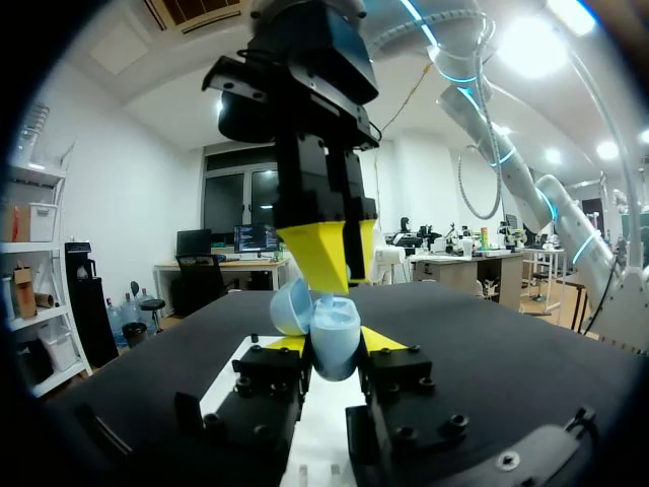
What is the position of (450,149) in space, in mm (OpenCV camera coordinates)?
(1796, -1513, 2677)

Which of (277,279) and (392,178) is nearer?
(277,279)

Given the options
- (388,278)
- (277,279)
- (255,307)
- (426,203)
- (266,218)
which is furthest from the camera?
(266,218)

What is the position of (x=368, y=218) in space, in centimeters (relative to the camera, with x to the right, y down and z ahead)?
(1.9, -1.6, 11.7)

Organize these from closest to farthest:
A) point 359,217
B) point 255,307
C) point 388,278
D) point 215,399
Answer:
1. point 359,217
2. point 215,399
3. point 255,307
4. point 388,278

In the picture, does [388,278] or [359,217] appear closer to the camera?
[359,217]

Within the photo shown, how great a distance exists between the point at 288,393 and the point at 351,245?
8.1 cm

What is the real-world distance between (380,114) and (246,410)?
109.89 inches

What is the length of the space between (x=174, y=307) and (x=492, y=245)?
11.315 feet

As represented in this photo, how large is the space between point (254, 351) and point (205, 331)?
304 mm

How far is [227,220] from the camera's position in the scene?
8.913 feet

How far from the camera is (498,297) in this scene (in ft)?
4.348

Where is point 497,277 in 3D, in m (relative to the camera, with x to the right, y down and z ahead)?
(1.343, 0.242, 1.366)

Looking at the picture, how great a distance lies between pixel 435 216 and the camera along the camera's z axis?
2.527 m

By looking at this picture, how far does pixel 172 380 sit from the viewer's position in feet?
0.487

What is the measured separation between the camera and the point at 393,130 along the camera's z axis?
255.5 cm

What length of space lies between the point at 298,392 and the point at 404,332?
0.888 ft

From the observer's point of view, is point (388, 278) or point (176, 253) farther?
point (176, 253)

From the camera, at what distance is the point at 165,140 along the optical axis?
1.884 m

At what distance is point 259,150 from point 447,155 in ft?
9.015

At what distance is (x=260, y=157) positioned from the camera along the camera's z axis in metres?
2.759

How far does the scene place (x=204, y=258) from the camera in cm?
158.2

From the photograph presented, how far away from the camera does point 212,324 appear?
33.9 centimetres
